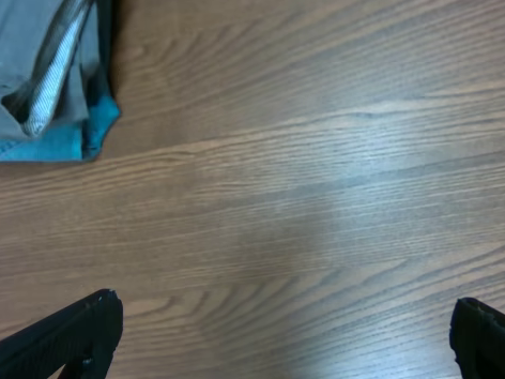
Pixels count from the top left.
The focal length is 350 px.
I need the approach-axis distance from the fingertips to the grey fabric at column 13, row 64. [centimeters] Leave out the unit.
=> 22.4
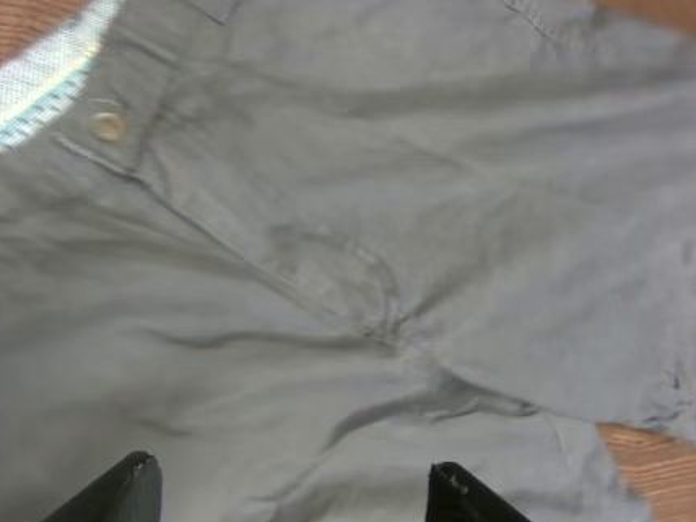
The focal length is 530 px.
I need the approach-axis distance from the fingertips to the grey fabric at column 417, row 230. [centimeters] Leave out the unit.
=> 25.0
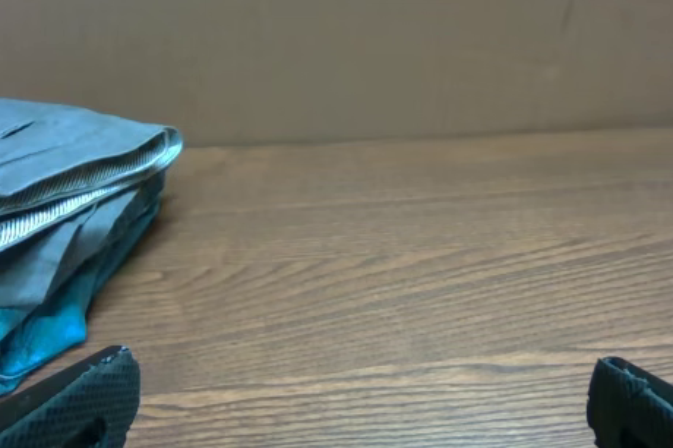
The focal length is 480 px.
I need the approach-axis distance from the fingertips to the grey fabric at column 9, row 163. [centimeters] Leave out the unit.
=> 20.5
